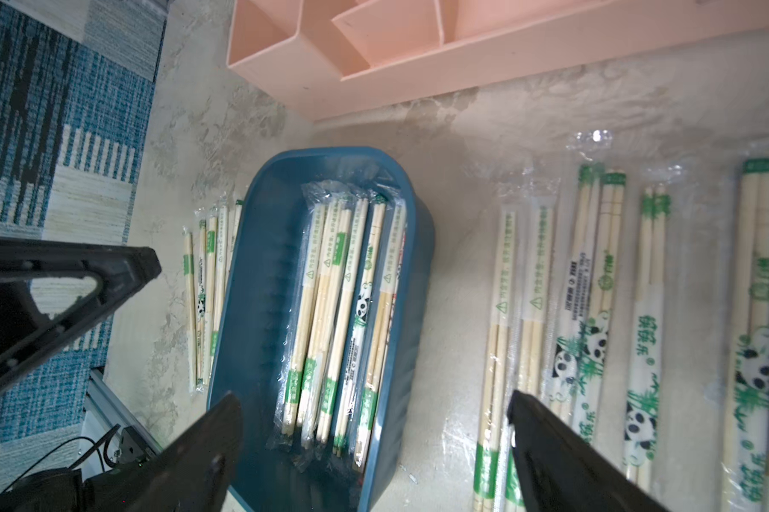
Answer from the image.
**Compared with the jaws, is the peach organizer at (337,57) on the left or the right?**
Left, I think.

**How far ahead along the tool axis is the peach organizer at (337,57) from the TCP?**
It's 19.2 centimetres.

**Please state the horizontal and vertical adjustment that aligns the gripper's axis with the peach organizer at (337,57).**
You'd move 3.1 centimetres left and 11.4 centimetres up.

